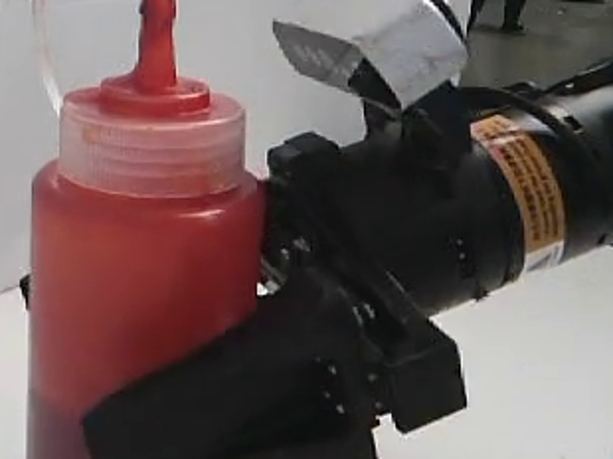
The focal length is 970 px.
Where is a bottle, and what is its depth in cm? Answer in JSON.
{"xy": [149, 206], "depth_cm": 26.1}
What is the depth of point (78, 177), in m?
0.26
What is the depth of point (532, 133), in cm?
29.0
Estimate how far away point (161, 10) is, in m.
0.26
